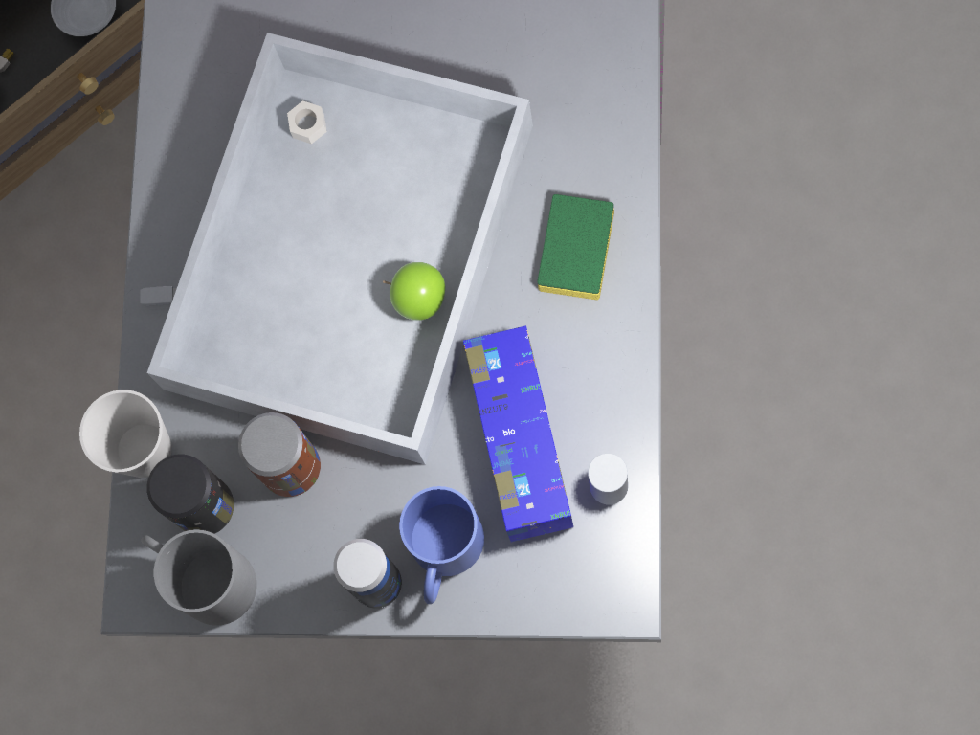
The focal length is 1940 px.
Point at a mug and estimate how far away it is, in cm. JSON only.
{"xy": [441, 535], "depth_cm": 204.9}
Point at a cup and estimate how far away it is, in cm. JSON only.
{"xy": [124, 434], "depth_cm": 210.3}
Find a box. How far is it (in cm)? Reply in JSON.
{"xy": [518, 434], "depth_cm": 200.0}
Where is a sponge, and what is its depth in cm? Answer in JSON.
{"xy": [575, 247], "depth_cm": 208.9}
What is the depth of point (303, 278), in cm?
213.2
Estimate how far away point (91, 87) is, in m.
2.804
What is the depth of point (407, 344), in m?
2.104
